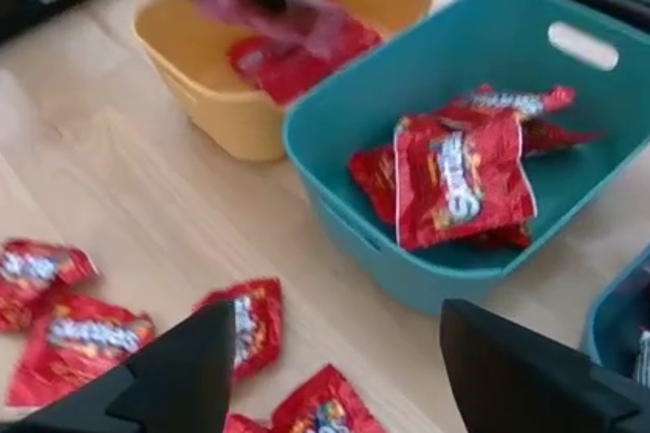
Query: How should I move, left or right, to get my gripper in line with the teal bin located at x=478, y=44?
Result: Right.
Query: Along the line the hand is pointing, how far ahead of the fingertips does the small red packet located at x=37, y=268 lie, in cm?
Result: Approx. 18.9 centimeters.
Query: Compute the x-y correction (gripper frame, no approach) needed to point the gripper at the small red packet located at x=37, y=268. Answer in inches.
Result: 6.8 inches to the left; 3.1 inches down.
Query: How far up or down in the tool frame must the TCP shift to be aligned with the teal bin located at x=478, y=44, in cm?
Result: 5.3 centimeters up.
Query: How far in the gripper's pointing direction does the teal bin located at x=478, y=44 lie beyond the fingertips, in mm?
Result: Approx. 271 millimeters.
